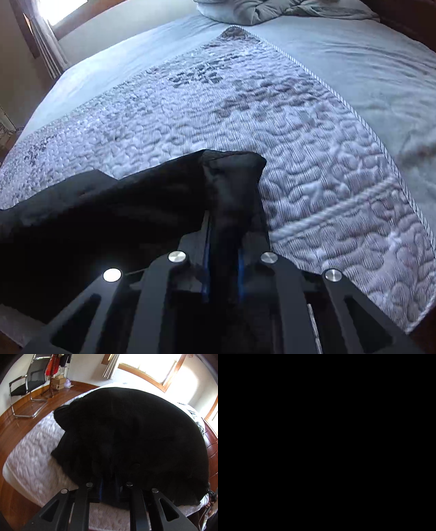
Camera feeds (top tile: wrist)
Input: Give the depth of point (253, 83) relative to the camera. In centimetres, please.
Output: ~36.3 centimetres.
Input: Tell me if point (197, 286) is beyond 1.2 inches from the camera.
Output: Yes.
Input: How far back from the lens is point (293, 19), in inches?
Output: ~23.7 inches.
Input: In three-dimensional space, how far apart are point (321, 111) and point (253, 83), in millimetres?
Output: ~149 millimetres.
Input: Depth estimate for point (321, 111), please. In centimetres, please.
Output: ~26.9 centimetres.
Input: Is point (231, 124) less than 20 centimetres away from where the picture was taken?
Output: No.
